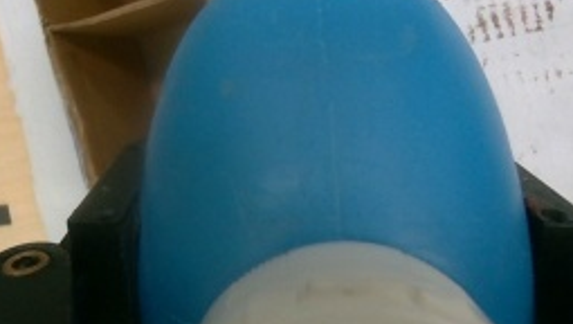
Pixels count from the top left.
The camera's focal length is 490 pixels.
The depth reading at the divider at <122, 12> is 26.9 centimeters.
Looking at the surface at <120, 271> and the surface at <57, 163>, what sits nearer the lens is the surface at <120, 271>.
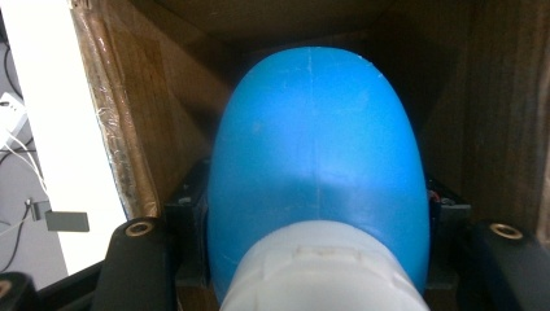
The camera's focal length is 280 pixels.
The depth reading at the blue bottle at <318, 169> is 6.6 centimeters.
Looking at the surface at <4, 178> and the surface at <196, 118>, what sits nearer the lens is the surface at <196, 118>.
